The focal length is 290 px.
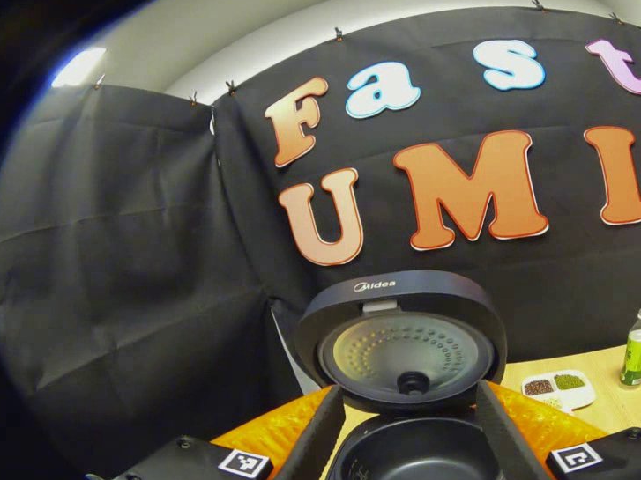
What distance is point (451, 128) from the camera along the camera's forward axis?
64.0cm

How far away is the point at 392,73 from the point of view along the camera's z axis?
72.6 centimetres

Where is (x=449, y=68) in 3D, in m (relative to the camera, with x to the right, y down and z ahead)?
(0.319, -0.592, 0.621)

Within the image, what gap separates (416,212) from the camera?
0.725 metres

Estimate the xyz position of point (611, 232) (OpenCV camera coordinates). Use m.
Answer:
(0.678, -0.048, 0.402)

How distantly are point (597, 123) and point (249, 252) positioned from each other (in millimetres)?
1279

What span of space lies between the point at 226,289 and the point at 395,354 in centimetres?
82.9

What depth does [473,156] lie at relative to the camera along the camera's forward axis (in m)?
0.613

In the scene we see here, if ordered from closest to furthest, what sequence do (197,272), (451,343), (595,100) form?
(451,343) → (595,100) → (197,272)

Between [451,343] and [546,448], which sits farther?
[451,343]

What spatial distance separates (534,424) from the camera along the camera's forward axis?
0.212 ft

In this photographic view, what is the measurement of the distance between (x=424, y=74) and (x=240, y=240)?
3.133 feet

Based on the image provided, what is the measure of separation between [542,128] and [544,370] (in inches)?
28.44

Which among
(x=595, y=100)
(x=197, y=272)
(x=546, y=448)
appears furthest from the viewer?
(x=197, y=272)

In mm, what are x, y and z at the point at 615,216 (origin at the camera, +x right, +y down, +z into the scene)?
(683, -95, 390)

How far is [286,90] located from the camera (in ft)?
3.186

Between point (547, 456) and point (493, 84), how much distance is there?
2.799 ft

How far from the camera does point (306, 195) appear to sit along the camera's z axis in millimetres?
956

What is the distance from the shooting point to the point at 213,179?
43.89 inches

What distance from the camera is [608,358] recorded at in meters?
0.359

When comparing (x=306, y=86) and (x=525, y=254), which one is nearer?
(x=525, y=254)

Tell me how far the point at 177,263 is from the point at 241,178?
0.481 metres

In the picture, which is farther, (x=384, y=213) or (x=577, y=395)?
(x=384, y=213)
